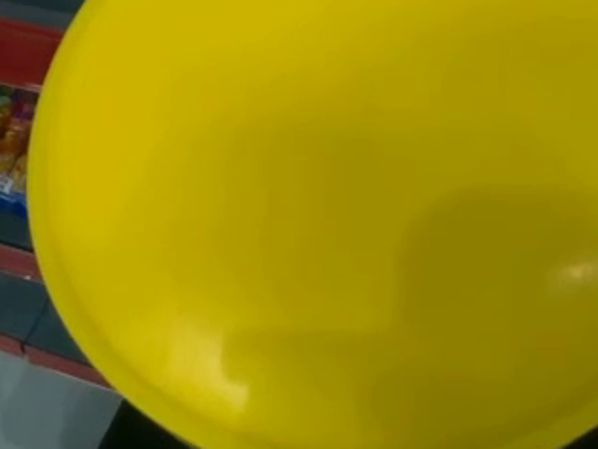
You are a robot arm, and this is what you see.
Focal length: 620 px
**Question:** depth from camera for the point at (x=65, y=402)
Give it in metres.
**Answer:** Approximately 1.183 m.

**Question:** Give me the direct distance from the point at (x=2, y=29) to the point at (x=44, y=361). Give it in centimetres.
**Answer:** Approximately 95.6 cm.

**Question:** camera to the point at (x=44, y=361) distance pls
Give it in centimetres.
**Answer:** Approximately 118.4 cm.

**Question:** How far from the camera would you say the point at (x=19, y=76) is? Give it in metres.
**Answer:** Approximately 0.379 m.

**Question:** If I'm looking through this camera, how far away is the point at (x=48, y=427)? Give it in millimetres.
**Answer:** Approximately 1169 mm.

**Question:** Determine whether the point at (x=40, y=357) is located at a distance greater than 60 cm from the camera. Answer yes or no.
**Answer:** Yes.

